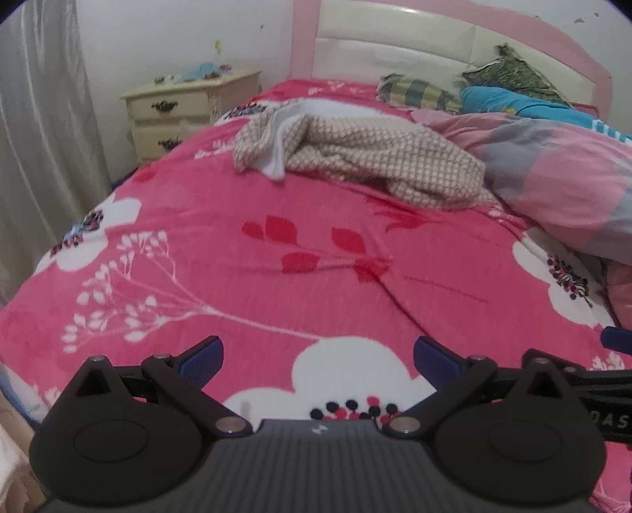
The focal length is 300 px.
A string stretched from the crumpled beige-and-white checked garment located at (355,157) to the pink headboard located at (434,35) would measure 93.3 cm.
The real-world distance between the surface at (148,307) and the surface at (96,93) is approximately 140.6 cm.
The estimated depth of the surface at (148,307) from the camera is 27.6 cm.
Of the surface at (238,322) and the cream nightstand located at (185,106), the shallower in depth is the surface at (238,322).
